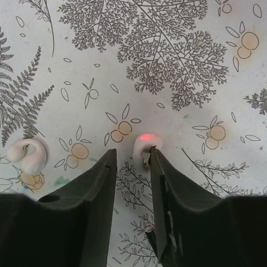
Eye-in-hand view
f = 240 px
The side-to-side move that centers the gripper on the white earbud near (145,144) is 0.8 cm to the right.
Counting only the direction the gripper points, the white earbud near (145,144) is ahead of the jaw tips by 1.2 cm.
